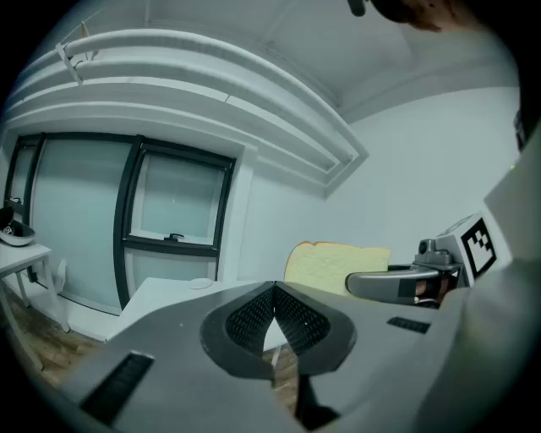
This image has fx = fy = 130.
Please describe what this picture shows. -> A wide-angle view shows a gripper in the foreground and a slice of bread beside a second gripper-like device, in a white-walled room with windows and overhead pipes.
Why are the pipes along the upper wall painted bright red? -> They are not red; they are white.
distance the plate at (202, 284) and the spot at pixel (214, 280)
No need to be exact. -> 44 cm
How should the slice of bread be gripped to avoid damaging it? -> Gently, with light pressure.
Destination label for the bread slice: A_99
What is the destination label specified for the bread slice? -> The destination label for the bread slice is A_99.
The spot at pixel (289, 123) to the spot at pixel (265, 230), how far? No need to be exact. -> 86 cm
